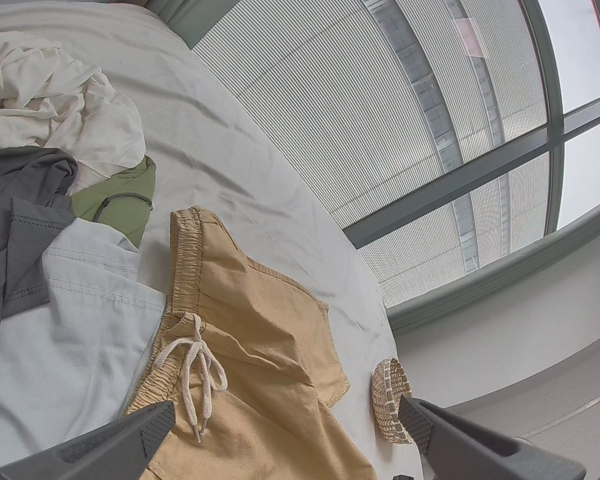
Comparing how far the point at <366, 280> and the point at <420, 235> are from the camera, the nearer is the point at <366, 280>.
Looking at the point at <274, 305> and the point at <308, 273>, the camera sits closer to the point at <274, 305>.
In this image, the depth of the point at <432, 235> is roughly 158 cm.
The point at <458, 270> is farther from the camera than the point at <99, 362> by 164 cm.
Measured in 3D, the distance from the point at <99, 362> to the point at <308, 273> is 52 cm.
